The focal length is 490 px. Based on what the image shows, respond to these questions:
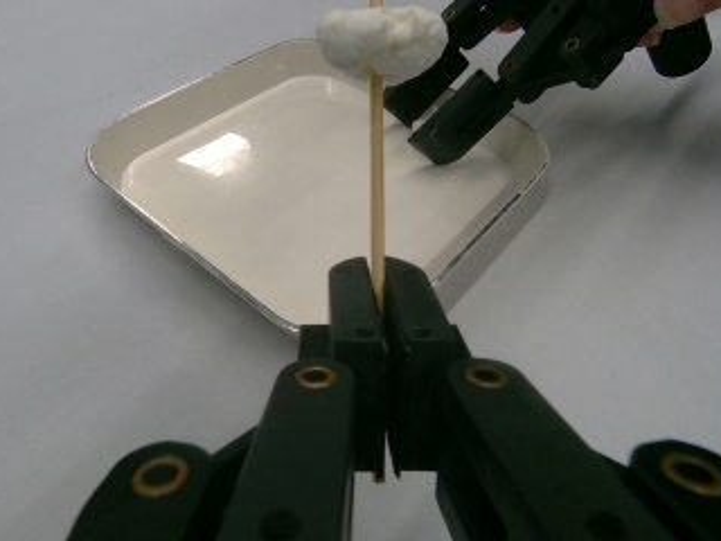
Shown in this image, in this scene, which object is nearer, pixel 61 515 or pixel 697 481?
pixel 697 481

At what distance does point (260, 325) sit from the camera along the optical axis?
162 mm

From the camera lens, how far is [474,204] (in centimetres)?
20.8

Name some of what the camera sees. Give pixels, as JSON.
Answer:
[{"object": "thin wooden skewer", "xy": [375, 170]}]

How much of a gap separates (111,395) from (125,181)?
0.098 metres

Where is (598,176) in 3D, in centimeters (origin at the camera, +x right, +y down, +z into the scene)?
(10.8, -4.3, 23.2)

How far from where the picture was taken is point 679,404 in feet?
0.518

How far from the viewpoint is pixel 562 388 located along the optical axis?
157 millimetres

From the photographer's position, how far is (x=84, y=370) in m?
0.144

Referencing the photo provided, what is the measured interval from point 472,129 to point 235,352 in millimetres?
131

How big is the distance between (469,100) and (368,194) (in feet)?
0.179

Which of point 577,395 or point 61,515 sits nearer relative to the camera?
point 61,515

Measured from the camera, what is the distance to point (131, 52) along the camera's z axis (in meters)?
0.275

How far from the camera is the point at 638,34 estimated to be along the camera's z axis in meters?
0.174

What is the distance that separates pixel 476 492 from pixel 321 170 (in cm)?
16.9

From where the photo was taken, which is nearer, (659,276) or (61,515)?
(61,515)

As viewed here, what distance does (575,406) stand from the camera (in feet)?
0.505

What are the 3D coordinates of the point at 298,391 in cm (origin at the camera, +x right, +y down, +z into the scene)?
(-0.9, 1.7, 6.7)
